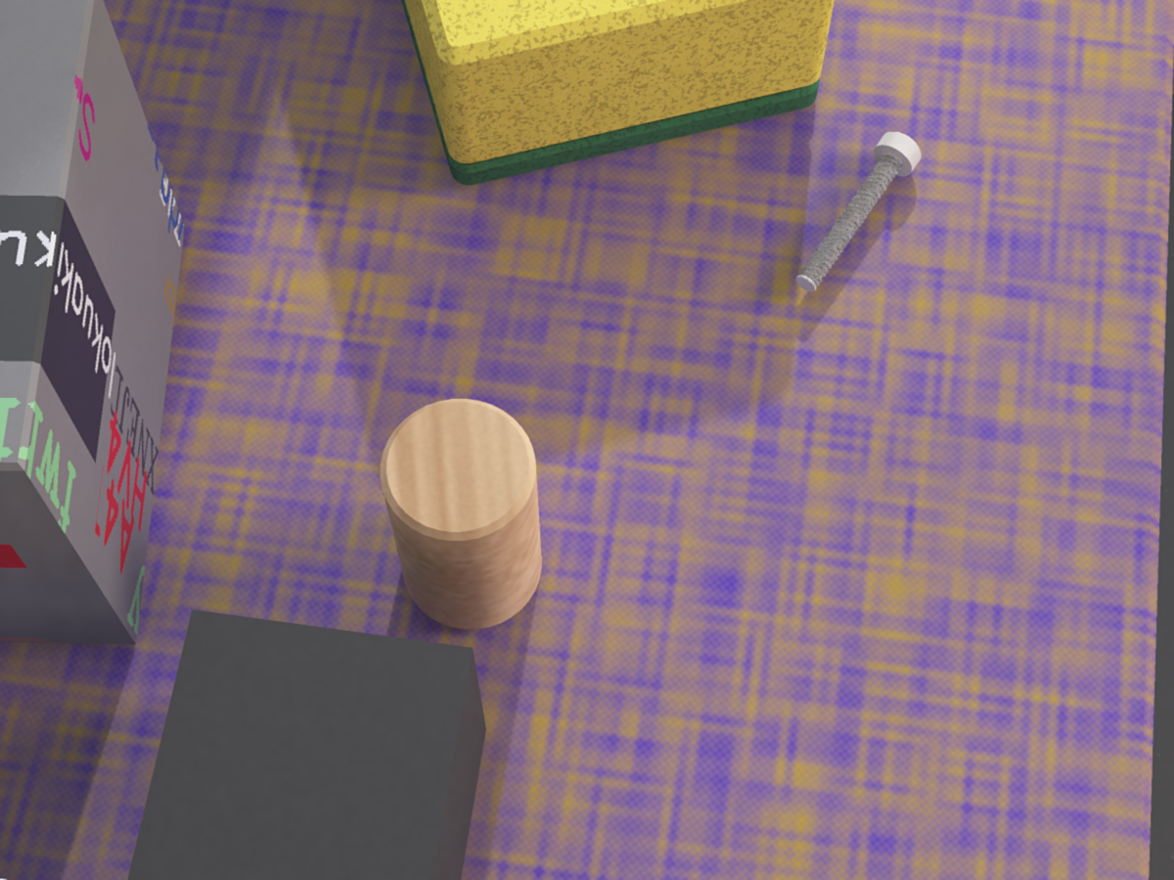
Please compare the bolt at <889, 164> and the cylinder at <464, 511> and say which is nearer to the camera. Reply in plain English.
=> The cylinder is closer to the camera.
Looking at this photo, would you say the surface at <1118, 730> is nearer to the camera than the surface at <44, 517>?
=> Nope.
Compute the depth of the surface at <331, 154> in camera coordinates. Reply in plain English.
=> Looks like 34.8 centimetres.
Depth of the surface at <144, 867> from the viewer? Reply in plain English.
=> It's 25.7 centimetres away.
